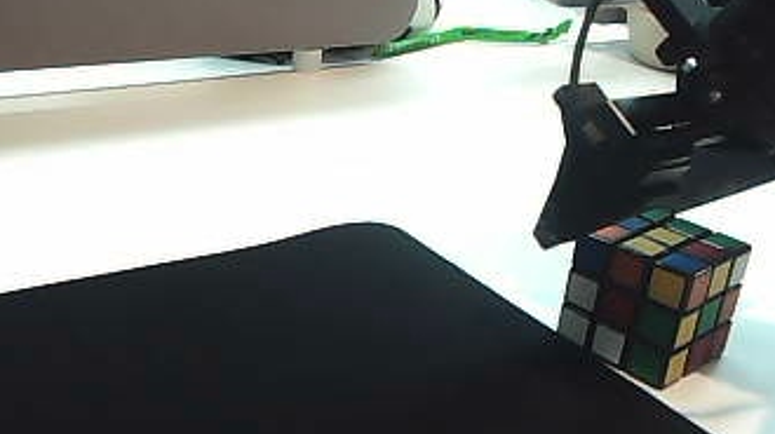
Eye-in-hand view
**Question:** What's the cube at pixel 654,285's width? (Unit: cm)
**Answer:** Something like 7.5 cm.

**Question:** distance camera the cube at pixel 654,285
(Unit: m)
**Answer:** Its depth is about 0.456 m.

